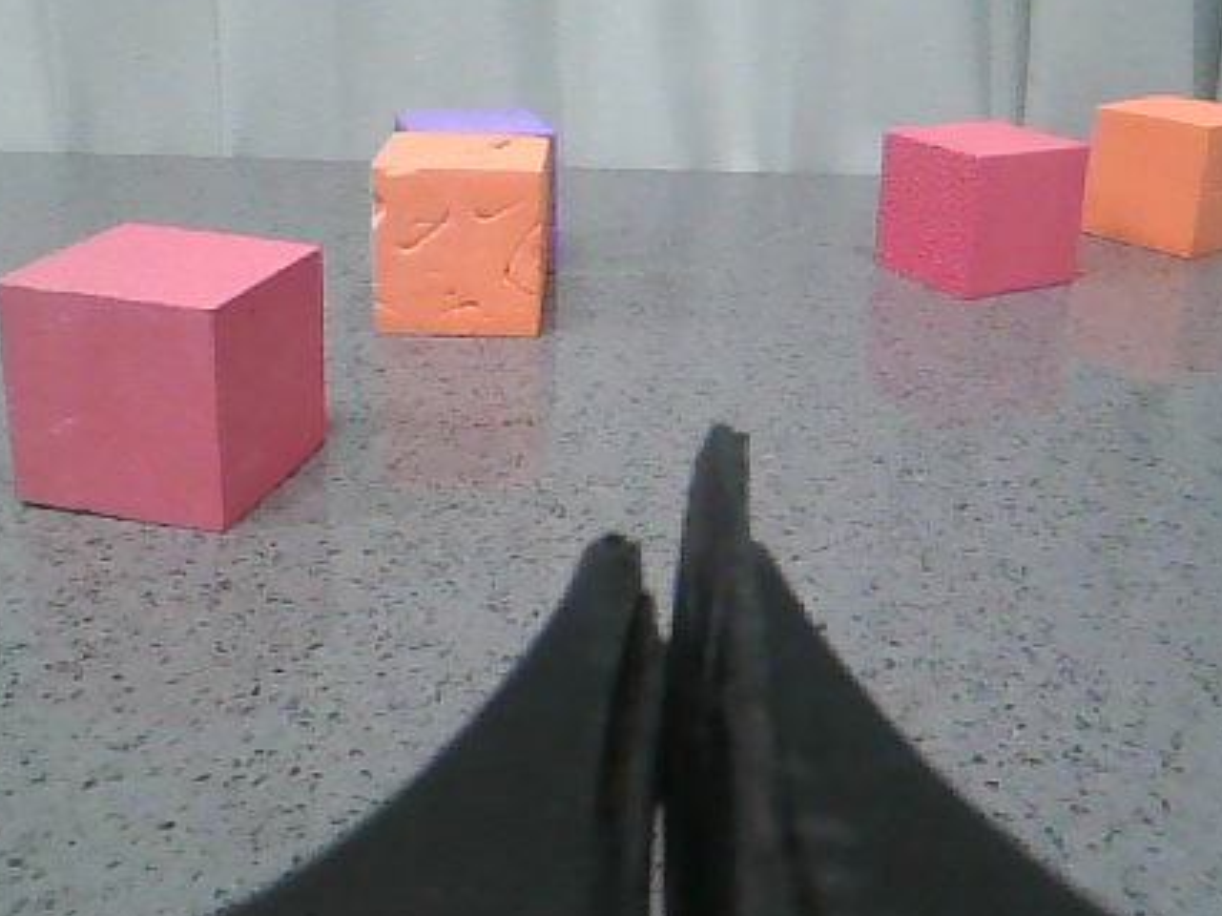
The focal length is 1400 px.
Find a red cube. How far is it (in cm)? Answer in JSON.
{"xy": [164, 382], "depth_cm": 35.3}
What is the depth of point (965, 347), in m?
0.519
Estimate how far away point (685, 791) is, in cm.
10.0
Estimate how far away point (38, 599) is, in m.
0.331
